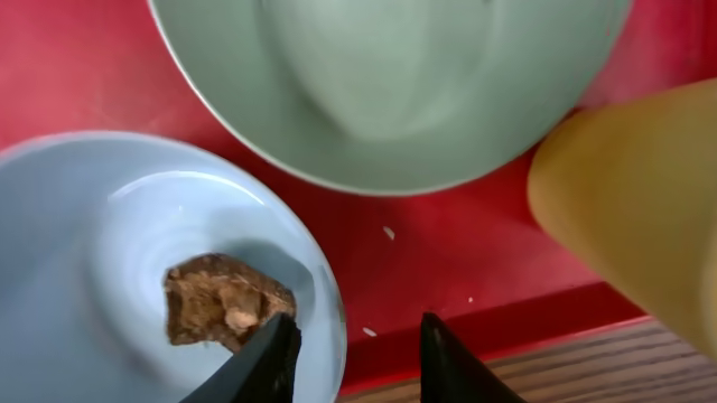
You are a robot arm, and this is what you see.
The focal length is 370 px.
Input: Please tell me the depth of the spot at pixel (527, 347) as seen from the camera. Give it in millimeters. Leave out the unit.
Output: 150
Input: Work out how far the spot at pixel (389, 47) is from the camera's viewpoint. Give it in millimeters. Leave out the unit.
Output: 134
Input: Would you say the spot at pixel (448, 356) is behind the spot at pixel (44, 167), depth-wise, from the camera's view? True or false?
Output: false
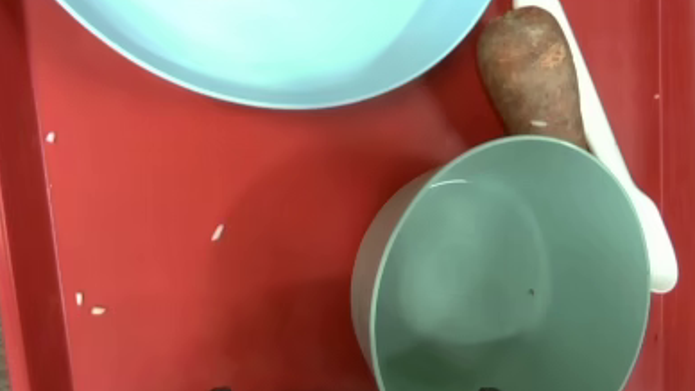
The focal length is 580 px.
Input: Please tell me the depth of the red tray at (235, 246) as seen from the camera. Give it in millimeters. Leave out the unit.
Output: 207
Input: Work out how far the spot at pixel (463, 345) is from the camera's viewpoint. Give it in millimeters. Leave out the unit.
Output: 244
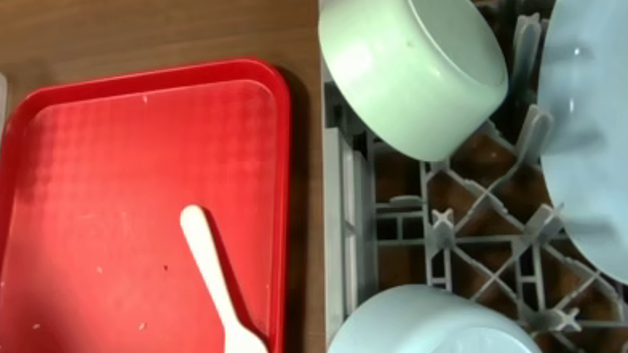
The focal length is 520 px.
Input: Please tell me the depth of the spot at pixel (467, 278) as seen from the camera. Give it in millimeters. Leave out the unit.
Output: 343
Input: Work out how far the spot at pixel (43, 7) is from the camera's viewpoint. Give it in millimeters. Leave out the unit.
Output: 536
